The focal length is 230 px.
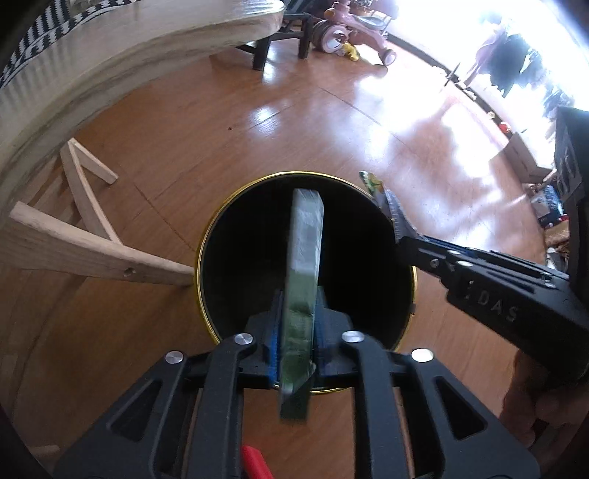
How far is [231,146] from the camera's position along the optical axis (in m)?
0.583

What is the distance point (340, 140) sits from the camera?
685mm

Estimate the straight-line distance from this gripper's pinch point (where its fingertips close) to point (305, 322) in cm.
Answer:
5.5

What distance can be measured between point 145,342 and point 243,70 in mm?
1033

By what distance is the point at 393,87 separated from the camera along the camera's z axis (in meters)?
1.023

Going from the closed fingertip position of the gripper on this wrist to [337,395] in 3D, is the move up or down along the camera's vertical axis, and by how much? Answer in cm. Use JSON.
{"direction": "down", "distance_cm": 30.3}

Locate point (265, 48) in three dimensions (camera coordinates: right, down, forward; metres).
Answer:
(-0.125, -0.804, 0.704)

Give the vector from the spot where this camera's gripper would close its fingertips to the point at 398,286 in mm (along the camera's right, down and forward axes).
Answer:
(133, 27, 135)

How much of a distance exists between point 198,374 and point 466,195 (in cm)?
108.4

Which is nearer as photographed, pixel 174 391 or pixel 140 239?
pixel 174 391

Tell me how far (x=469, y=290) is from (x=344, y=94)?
1.010 meters

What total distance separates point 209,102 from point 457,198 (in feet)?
3.331

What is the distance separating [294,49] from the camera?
3.184ft

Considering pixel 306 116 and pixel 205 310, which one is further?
pixel 306 116

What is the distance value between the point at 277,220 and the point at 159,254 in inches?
11.80

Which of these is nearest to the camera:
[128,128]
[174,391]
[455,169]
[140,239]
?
[174,391]

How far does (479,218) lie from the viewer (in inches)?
29.28

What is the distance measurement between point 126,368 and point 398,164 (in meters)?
0.986

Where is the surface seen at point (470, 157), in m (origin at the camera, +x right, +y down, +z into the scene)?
(1.007, -0.466, 0.950)

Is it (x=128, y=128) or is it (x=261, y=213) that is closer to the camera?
(x=261, y=213)

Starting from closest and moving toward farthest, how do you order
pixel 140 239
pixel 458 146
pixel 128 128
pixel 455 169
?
pixel 140 239
pixel 128 128
pixel 455 169
pixel 458 146

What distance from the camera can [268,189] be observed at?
0.848 feet

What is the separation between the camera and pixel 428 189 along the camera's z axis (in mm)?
703

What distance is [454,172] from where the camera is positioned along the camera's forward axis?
0.813m

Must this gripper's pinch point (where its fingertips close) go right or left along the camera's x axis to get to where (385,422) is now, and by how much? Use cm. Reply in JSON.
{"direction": "right", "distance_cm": 2.1}

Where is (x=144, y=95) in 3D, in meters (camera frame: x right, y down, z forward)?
(-0.601, -0.566, 0.613)

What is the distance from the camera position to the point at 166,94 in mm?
631
